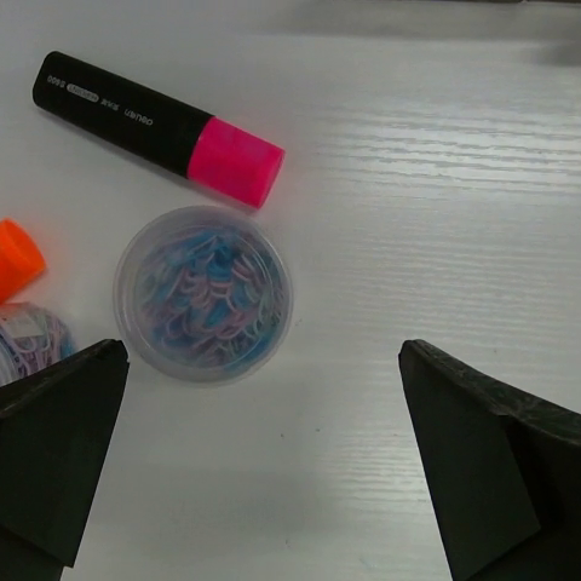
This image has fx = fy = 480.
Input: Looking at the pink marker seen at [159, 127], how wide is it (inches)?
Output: About 1.0 in across.
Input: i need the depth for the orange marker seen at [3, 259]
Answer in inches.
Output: 7.6 in, roughly.
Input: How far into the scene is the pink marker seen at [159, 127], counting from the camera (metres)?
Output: Depth: 0.185 m.
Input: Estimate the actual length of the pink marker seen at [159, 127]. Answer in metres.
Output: 0.105 m, roughly.
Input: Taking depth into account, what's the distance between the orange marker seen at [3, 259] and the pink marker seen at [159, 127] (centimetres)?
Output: My estimate is 8.4 cm.
